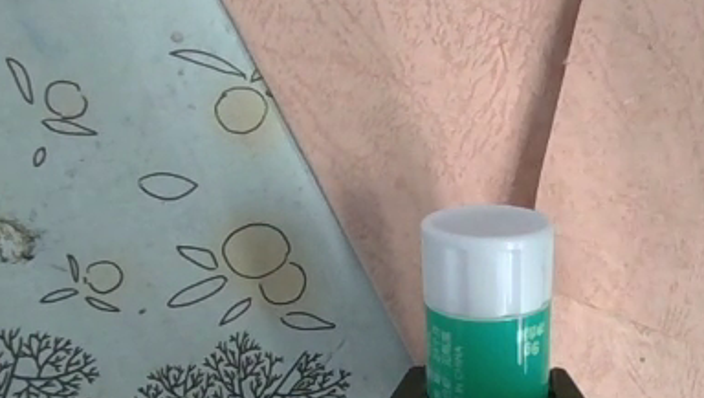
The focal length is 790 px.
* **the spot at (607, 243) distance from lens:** 156 mm
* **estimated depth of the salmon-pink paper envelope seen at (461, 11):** 148 mm
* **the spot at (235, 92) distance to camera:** 142 mm
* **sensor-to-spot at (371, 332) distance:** 148 mm
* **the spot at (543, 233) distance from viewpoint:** 110 mm
